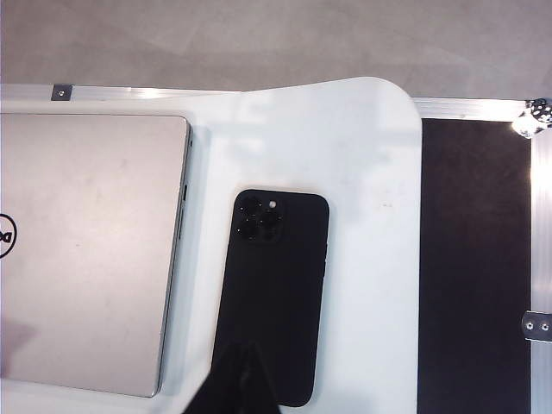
The phone at (275, 290) is at a depth of 305 millimeters.
Comparing the surface at (539, 369) and the surface at (197, 241), the smaller distance from the camera belongs to the surface at (197, 241).
The camera is separated from the surface at (359, 253) by 314 millimeters.
